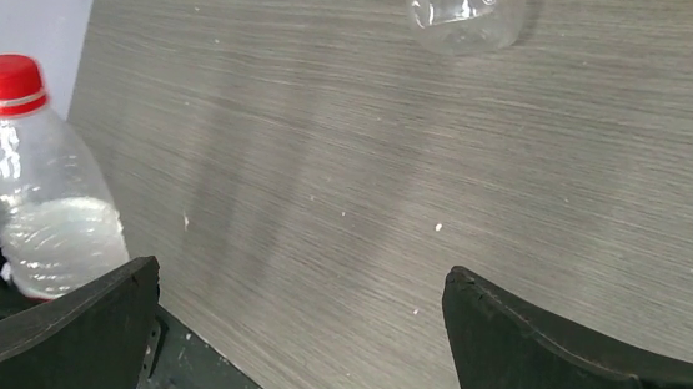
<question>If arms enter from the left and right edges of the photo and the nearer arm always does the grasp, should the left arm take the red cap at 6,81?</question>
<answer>Yes.</answer>
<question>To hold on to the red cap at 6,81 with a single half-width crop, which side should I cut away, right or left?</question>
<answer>Right.</answer>
